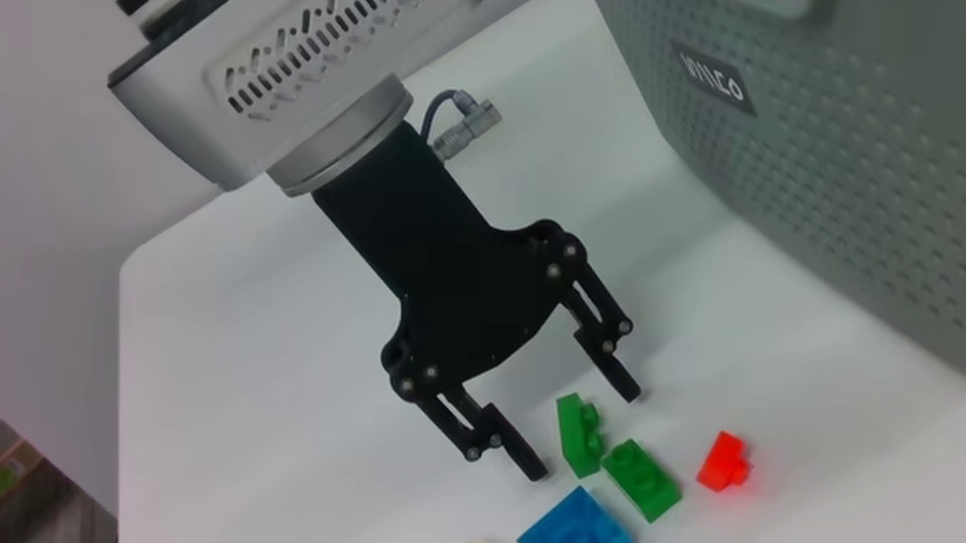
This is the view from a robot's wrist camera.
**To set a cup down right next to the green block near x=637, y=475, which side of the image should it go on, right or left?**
right

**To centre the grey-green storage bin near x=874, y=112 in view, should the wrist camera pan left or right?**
right

